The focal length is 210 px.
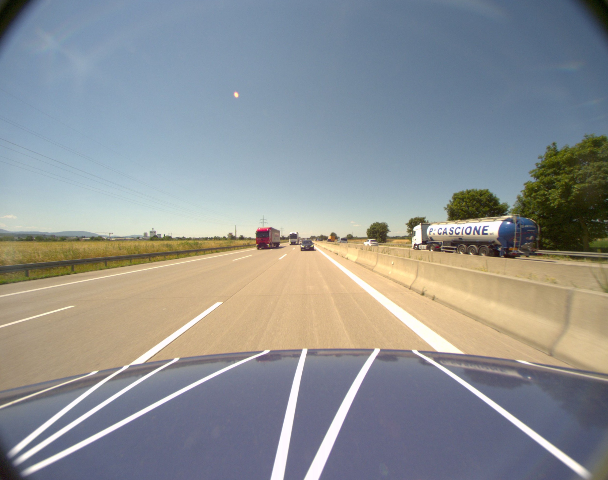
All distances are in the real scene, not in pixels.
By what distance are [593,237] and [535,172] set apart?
7.96m

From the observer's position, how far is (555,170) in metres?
20.5

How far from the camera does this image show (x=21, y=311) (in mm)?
5577

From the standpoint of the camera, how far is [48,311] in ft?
18.1

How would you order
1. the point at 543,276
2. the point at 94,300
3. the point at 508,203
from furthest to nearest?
the point at 508,203
the point at 94,300
the point at 543,276

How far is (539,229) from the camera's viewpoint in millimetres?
14730

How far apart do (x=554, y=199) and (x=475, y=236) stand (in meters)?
8.20

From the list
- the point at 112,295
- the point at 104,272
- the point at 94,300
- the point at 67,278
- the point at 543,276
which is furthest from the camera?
the point at 104,272

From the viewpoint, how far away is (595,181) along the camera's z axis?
56.3ft

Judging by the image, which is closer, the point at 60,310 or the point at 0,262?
the point at 60,310

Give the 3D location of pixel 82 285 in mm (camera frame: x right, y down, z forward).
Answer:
(-9399, 1804, 8995)

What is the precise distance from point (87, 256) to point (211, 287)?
49.7 ft

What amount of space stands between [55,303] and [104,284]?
2.89 meters

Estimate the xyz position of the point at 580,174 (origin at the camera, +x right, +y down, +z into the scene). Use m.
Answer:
(23.85, -5.93, 18.52)

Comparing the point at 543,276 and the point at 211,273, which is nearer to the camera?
the point at 543,276

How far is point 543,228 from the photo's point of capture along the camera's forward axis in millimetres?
14627

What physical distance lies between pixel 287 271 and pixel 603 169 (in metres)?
26.4

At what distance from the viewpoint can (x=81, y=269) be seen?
14346mm

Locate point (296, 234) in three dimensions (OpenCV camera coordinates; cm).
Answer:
(-253, -233, 6451)

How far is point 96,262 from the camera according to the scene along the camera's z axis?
13.5 meters

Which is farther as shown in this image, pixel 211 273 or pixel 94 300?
pixel 211 273

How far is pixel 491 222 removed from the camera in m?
18.6

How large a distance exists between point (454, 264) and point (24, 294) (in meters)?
15.6
